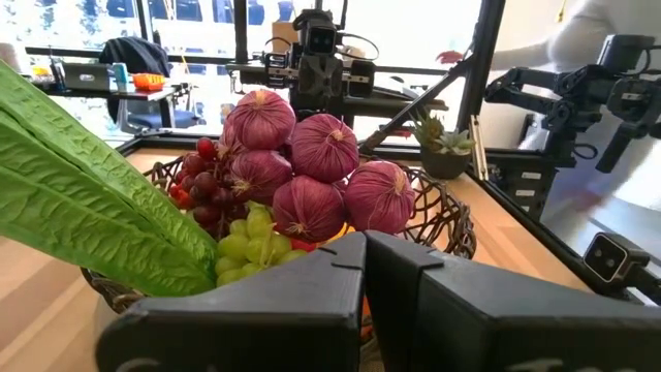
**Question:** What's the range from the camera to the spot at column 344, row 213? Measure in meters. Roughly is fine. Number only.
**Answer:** 0.23

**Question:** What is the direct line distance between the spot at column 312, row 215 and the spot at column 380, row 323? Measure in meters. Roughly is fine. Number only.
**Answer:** 0.14

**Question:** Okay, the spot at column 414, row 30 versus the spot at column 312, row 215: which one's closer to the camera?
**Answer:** spot at column 312, row 215

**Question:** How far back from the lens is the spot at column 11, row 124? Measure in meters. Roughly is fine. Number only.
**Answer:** 0.14

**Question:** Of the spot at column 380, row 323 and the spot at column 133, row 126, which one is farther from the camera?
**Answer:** spot at column 133, row 126

